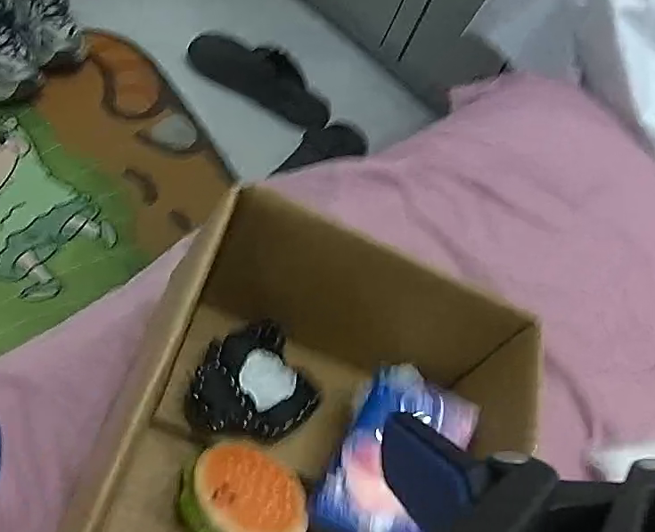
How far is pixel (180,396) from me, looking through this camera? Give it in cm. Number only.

29.1

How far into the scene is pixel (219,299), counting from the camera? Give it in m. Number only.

0.318

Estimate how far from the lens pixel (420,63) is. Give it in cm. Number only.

132.3

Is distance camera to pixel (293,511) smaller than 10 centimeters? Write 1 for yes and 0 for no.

0

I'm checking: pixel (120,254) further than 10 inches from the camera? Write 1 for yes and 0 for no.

1

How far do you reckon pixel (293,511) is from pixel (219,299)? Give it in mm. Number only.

110

